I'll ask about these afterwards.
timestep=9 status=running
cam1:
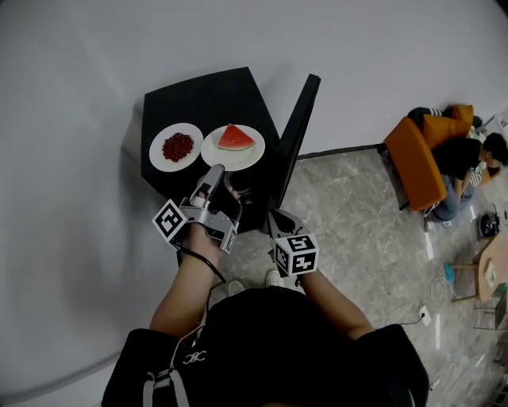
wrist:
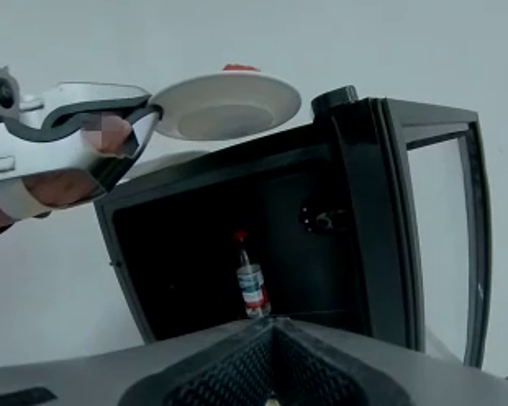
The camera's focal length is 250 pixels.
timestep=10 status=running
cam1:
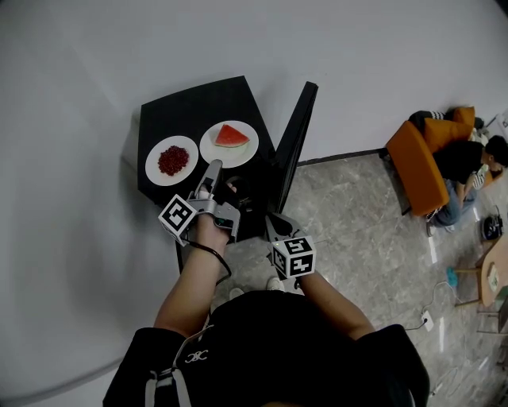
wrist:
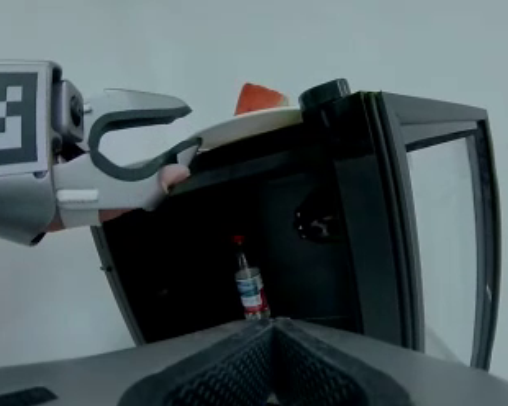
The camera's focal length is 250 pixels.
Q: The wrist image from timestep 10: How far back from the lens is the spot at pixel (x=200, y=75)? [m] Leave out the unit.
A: 0.653
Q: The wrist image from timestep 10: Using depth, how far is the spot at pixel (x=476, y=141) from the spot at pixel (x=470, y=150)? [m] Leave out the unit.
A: 0.016
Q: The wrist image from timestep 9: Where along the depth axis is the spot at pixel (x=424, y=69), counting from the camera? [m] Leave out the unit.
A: 0.458
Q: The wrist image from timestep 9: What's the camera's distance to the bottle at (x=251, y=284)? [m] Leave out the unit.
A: 0.564
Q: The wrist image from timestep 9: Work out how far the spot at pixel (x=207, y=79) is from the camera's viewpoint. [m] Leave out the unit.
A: 0.183
